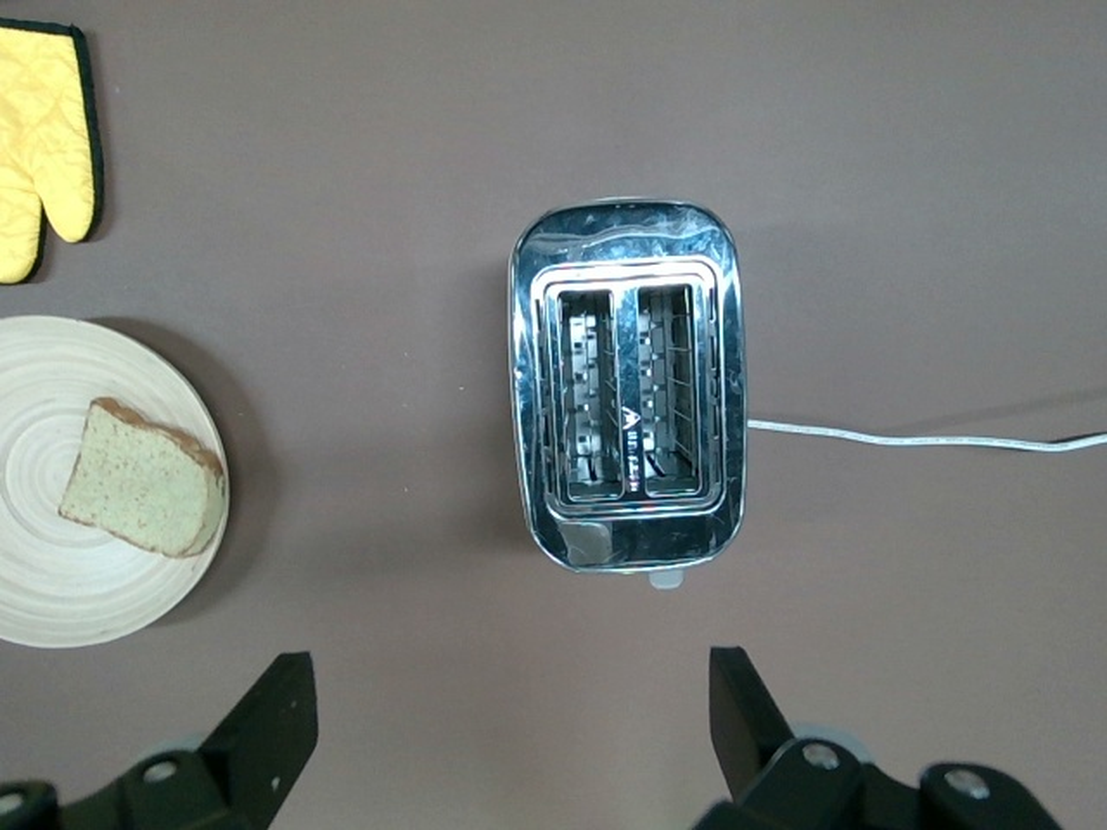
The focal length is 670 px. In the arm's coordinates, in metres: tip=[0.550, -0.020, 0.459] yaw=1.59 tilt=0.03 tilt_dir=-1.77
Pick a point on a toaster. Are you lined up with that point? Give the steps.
Toaster: at (633, 405)
Where the gripper would land: (552, 459)
Gap right in the image: about 0.055 m
Gap up in the image: about 0.036 m
Image right, in the arm's axes = (cos(yaw), sin(yaw)) = (cos(1.59), sin(1.59)) = (-0.019, 1.000)
Image up, in the arm's axes = (-sin(yaw), cos(yaw)) = (-1.000, -0.019)
Move = gap right * image right + gap up * image up = 0.055 * (-0.019, 1.000) + 0.036 * (-1.000, -0.019) = (-0.037, 0.054) m
Target = tip + move = (0.550, -0.020) + (-0.037, 0.054) = (0.513, 0.034) m
Distance to move = sqrt((-0.037)^2 + 0.054^2) = 0.065 m
Lined up (within 0.02 m)? 0.065 >= 0.02, so no
